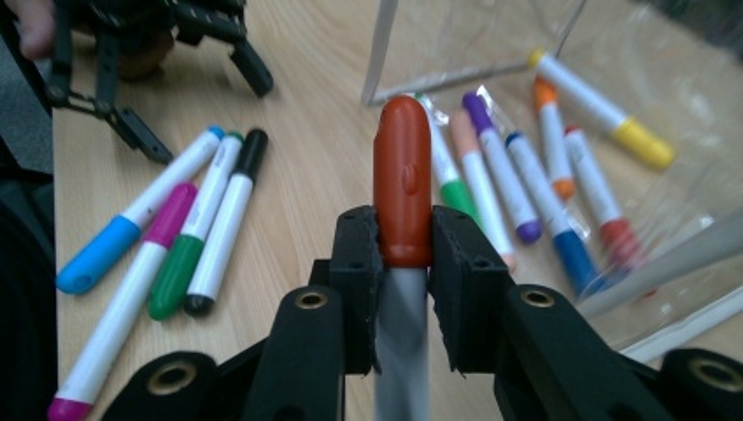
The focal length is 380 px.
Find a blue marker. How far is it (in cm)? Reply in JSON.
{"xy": [83, 271], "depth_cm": 20.1}
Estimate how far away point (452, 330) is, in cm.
8.1
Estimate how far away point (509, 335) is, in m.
0.07
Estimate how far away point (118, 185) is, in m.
0.25
